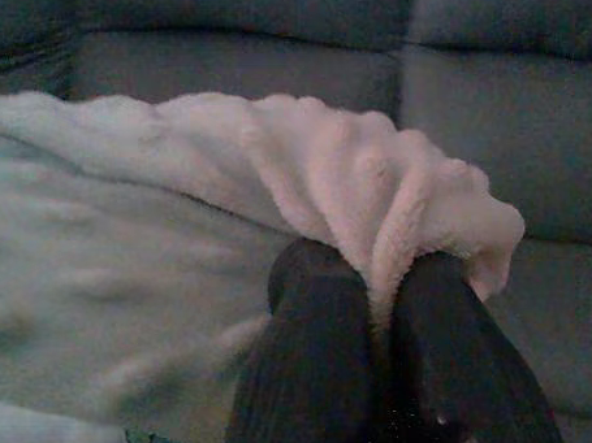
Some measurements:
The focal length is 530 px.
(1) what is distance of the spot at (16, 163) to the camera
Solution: ~120 mm.
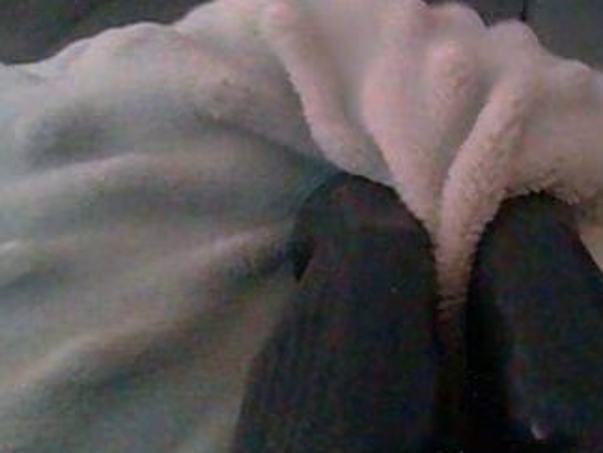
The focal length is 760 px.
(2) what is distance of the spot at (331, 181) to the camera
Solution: ~98 mm.
